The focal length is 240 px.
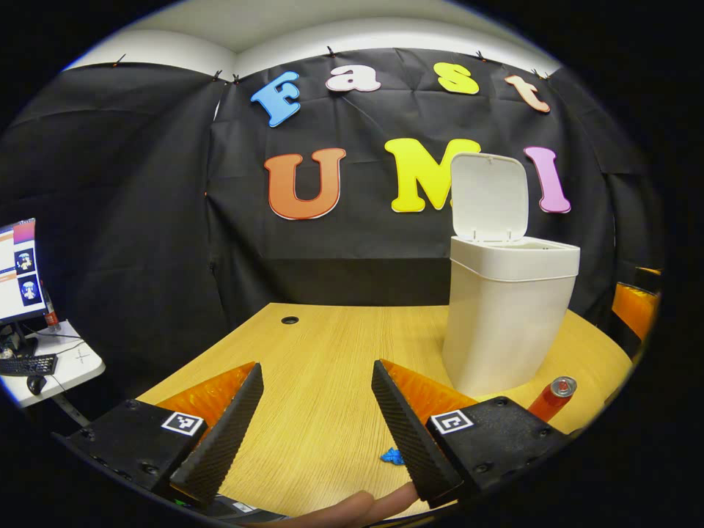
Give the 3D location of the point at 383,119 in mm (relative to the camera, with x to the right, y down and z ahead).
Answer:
(146, -642, 752)

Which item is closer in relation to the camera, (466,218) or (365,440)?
(365,440)

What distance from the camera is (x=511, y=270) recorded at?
0.23m

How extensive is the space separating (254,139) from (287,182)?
29.3cm

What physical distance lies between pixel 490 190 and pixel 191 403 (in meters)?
0.56

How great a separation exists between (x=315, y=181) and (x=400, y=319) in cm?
61.1

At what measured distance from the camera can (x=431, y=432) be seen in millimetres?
66

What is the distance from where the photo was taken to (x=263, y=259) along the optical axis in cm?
81.6

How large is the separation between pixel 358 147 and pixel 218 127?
0.64m

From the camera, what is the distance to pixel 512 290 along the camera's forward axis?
235 millimetres

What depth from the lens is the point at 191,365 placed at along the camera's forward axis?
345 millimetres

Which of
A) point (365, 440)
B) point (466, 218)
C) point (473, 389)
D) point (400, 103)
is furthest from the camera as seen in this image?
point (400, 103)

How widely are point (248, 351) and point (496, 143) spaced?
1.16 meters

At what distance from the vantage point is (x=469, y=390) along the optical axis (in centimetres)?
28.3

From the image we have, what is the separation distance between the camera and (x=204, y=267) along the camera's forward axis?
2.472ft

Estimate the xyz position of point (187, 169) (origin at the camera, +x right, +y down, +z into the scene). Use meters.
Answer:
(-0.602, -0.415, 0.654)

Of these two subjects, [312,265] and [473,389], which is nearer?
[473,389]

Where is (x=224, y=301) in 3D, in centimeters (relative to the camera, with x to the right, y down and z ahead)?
(-51.0, 16.9, 82.9)

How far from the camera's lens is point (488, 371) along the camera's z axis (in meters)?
0.27

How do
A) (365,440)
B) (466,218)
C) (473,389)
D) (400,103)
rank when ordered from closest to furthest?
(365,440)
(473,389)
(466,218)
(400,103)

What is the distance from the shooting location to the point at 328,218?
81.0cm

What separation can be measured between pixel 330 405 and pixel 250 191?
33.49 inches

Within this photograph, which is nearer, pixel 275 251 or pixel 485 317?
pixel 485 317
